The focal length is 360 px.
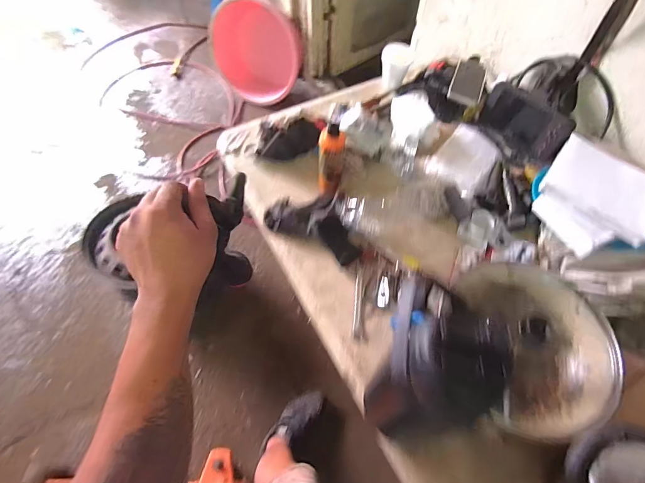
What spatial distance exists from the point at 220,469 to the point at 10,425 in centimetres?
79.8

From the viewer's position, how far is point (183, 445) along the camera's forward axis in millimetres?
348

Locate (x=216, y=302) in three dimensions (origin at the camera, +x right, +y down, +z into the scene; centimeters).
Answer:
(-41.0, 23.8, 146.6)

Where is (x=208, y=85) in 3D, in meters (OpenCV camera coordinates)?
(-0.681, -0.949, 2.261)

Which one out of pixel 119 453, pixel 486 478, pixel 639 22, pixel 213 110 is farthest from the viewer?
pixel 213 110

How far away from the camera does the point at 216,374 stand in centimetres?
138.8

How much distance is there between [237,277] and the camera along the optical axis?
4.873 ft

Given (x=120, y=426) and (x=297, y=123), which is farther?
(x=297, y=123)

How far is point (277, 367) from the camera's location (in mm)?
1397

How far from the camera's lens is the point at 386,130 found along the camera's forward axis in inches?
31.27

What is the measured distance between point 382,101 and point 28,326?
1555 millimetres

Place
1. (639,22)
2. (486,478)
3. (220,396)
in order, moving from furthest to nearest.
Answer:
(220,396) > (639,22) > (486,478)

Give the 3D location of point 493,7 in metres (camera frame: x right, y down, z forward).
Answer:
(0.453, -0.617, 0.930)

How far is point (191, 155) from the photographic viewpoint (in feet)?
6.446

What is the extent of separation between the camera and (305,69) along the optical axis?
2.132 m

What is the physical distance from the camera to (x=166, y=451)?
0.331 metres

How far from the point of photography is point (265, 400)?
1346mm

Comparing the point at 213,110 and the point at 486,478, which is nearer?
the point at 486,478

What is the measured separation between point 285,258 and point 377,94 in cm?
55.0

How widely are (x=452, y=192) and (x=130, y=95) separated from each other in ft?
7.164

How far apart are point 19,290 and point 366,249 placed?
1606 mm

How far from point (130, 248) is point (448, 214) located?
0.650 metres

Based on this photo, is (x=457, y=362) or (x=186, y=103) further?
(x=186, y=103)
